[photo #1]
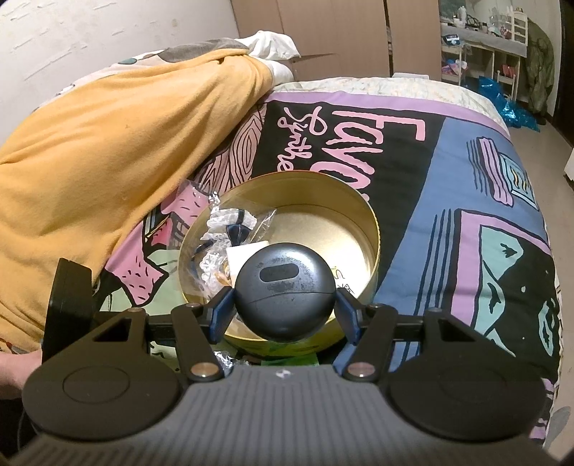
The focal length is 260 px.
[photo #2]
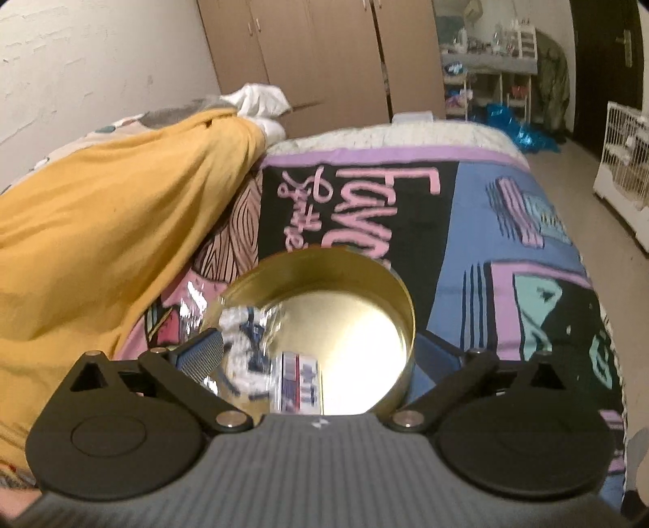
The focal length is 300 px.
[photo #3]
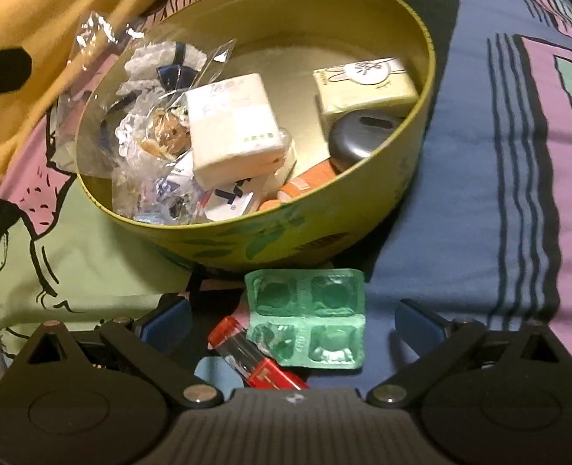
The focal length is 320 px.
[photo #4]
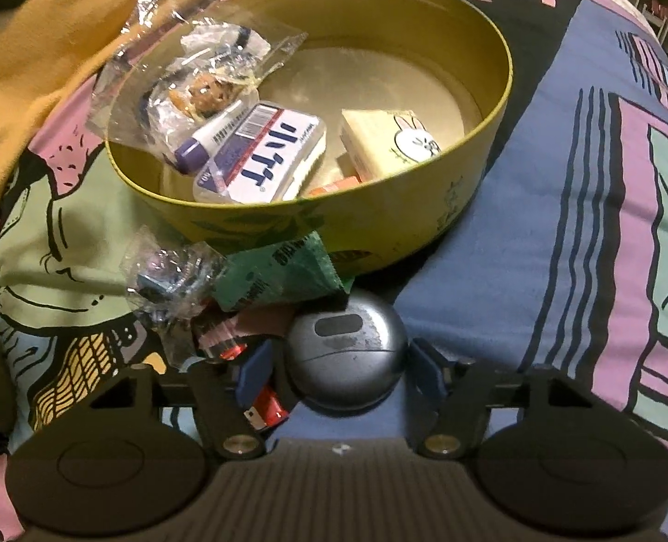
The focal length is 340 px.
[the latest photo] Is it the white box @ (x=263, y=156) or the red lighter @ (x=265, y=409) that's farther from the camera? the white box
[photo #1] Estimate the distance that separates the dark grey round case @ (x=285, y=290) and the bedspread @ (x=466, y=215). ~0.385 meters
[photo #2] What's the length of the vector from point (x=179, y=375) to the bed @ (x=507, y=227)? ~0.546 meters
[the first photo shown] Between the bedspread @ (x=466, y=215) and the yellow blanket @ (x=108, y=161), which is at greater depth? the yellow blanket
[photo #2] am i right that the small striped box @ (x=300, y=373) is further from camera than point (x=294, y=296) no
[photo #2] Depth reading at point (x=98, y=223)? ~0.430 meters
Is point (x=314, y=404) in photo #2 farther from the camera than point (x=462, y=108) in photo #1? no
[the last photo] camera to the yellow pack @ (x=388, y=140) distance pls ~0.189 meters
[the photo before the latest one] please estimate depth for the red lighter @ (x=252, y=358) ~0.181 meters
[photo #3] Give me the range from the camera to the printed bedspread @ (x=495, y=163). ~0.196 meters
